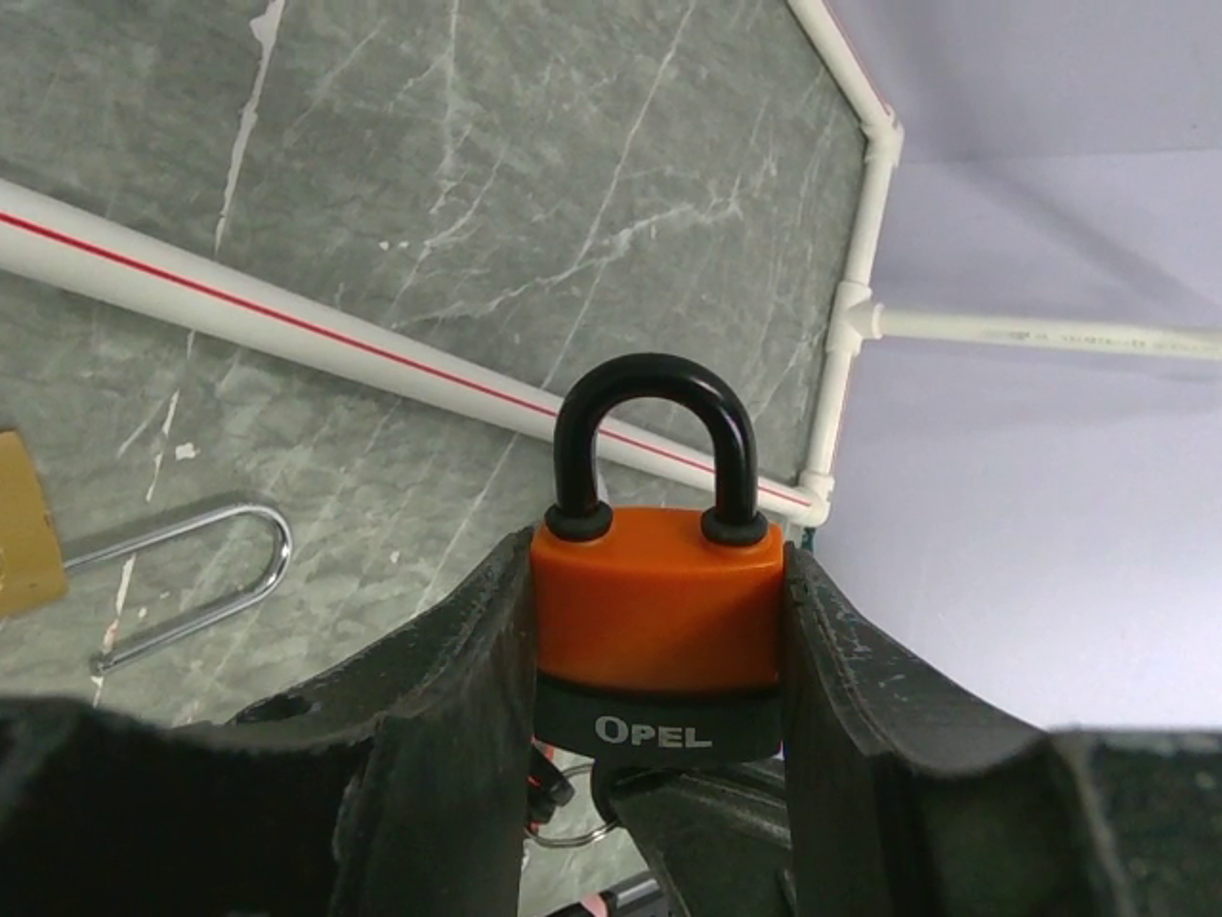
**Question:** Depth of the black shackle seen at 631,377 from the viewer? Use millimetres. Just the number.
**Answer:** 121

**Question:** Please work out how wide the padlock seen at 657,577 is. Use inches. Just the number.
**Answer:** 1.6

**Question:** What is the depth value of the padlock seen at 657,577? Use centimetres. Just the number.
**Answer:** 12.7

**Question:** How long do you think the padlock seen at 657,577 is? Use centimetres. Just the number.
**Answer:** 6.7

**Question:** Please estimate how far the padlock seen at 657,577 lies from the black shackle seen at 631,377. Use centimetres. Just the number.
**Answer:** 3.1

